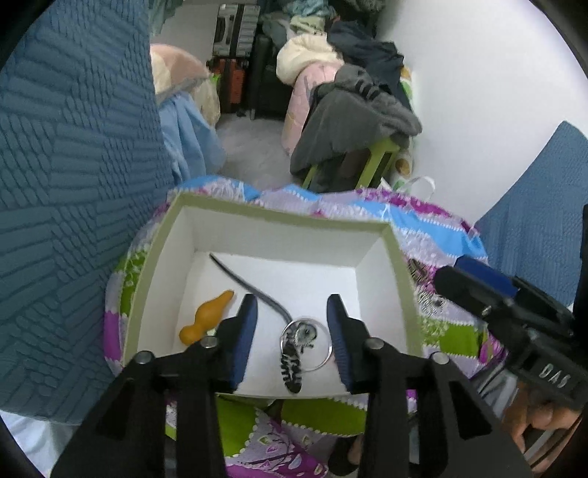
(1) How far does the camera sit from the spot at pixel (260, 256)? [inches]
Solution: 11.9in.
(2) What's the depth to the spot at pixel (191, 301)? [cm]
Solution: 25.2cm.
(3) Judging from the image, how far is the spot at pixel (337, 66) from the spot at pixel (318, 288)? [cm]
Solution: 94.9cm.
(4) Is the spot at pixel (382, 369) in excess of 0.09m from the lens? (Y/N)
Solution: N.
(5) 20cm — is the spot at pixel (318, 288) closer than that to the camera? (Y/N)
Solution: N.
